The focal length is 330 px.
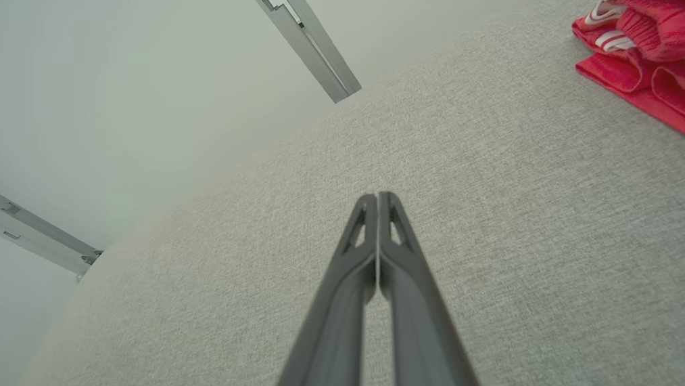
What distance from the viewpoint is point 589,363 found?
135 millimetres

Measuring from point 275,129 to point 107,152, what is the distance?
1.477 ft

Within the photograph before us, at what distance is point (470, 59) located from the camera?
318 mm

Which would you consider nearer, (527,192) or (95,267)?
(527,192)

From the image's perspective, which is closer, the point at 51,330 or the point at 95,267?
the point at 51,330

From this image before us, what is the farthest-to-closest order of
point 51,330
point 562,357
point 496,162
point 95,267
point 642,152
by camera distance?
point 95,267, point 51,330, point 496,162, point 642,152, point 562,357

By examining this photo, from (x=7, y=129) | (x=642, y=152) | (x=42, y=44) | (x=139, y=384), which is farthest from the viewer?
(x=7, y=129)

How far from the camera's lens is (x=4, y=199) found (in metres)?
0.999

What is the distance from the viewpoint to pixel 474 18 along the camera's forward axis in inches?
24.64

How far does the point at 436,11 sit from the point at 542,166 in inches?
21.64

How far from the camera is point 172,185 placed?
0.959 metres

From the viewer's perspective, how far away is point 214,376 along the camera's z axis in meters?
0.251

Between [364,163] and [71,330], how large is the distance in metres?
0.468

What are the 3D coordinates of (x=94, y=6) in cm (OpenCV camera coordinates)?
(-48.1, -36.1, 64.0)

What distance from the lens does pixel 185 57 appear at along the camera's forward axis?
705 millimetres

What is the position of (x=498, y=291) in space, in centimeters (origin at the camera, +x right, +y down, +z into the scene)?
(8.1, 5.1, 17.0)

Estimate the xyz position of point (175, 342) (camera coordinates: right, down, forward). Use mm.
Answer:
(-143, 129, 299)

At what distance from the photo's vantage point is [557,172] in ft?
0.614

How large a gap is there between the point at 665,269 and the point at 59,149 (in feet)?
3.797

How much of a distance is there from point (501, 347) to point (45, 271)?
124.3cm

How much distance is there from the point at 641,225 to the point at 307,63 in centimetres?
66.8

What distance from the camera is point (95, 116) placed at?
81.1 cm

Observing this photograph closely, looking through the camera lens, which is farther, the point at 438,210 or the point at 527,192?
the point at 438,210
